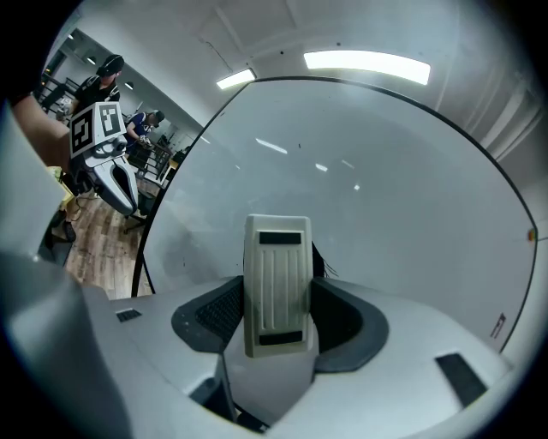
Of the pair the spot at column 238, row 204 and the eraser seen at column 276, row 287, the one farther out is the spot at column 238, row 204.
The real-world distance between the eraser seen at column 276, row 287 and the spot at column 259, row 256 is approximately 30 mm.
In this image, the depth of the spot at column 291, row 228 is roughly 112 mm.
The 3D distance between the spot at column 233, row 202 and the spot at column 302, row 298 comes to 225 mm.
